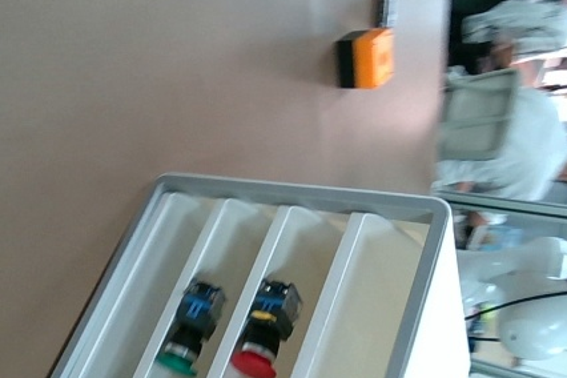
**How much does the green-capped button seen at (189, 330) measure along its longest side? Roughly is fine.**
~8cm

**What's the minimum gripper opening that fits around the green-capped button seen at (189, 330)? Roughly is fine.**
~3cm

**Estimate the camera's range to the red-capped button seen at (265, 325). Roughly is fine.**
~41cm

